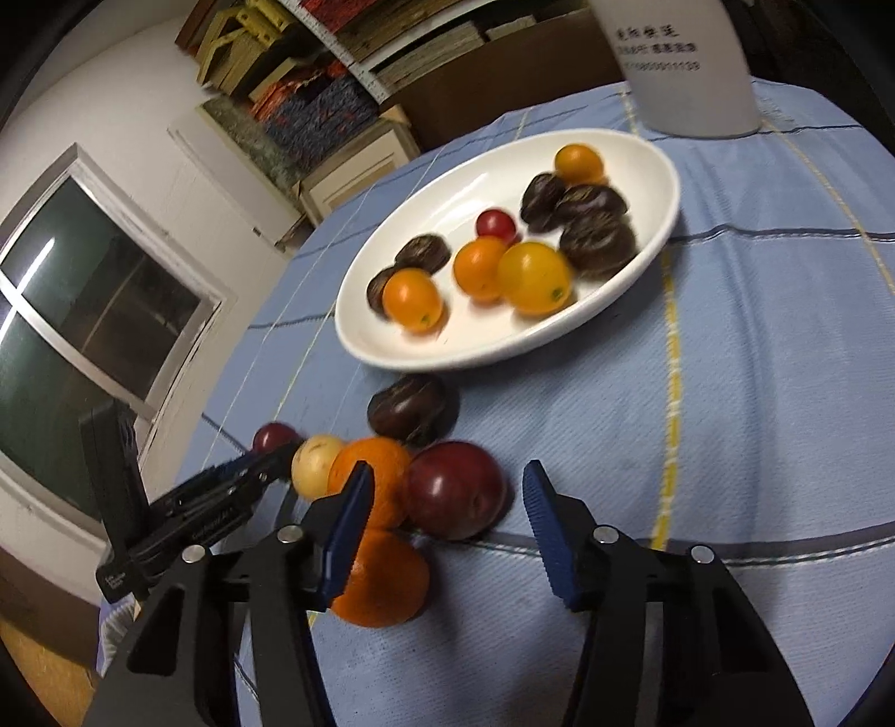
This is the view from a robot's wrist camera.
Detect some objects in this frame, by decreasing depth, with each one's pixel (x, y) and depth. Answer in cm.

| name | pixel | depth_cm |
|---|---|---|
| white plate | [448, 206] | 29.8 |
| dark brown dried date | [429, 253] | 24.2 |
| dark brown dried date | [375, 289] | 23.8 |
| red cherry tomato | [494, 222] | 20.5 |
| orange fruit | [411, 298] | 19.6 |
| dark brown dried date | [539, 201] | 19.2 |
| orange fruit | [575, 164] | 19.1 |
| orange fruit | [475, 267] | 17.4 |
| dark brown dried date | [579, 200] | 17.3 |
| dark brown dried date | [418, 410] | 15.8 |
| orange fruit | [535, 278] | 14.7 |
| orange fruit | [389, 461] | 14.4 |
| dark brown dried date | [597, 244] | 14.4 |
| small dark red fruit | [455, 490] | 11.7 |
| orange fruit | [387, 584] | 11.4 |

